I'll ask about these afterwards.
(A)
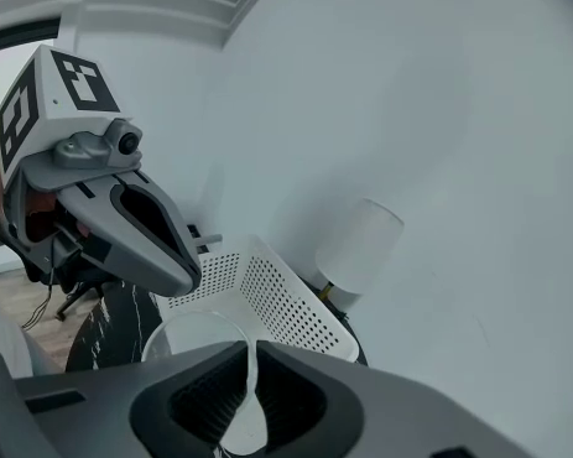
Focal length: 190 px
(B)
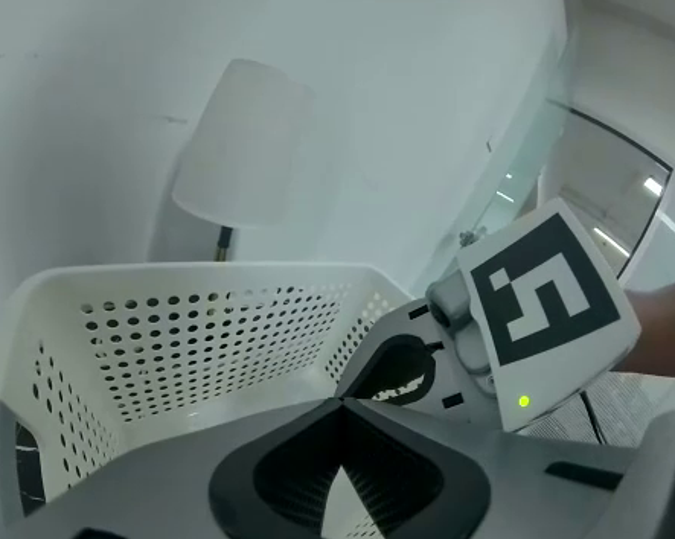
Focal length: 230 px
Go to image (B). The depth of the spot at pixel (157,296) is 0.14 m.
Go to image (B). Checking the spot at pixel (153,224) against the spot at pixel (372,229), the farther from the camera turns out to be the spot at pixel (372,229).
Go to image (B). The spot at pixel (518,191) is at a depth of 1.16 m.
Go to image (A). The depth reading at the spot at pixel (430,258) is 0.42 m.
